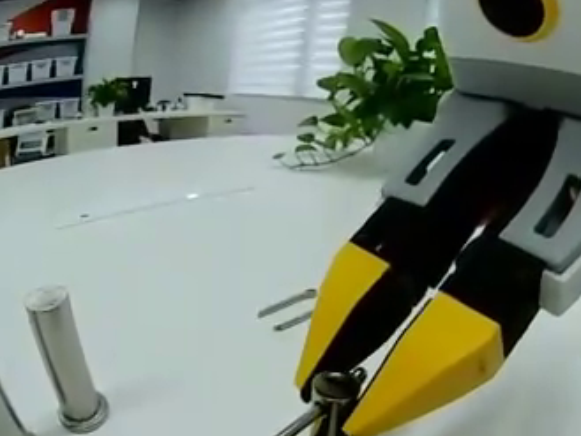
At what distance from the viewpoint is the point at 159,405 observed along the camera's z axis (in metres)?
0.15

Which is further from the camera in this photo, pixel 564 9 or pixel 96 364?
pixel 96 364

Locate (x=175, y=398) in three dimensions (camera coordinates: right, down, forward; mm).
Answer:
(-58, 85, 161)

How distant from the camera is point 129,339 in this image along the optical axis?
0.20 m

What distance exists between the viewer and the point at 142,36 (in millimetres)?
4783

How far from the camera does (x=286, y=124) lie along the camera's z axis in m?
3.55

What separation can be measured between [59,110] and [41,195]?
486.2cm

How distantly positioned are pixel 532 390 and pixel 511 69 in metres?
0.18

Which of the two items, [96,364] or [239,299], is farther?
[239,299]

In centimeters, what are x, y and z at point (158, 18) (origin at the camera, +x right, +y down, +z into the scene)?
(-202.8, -309.4, 485.4)

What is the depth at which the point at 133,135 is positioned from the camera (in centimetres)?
347.4

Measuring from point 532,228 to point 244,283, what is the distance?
0.730 feet

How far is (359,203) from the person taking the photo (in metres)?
0.54

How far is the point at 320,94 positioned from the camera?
320.0 cm

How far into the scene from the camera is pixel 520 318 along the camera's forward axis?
8.0 cm

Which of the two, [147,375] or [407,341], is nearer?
[407,341]

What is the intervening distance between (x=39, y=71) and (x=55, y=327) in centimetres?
537.4
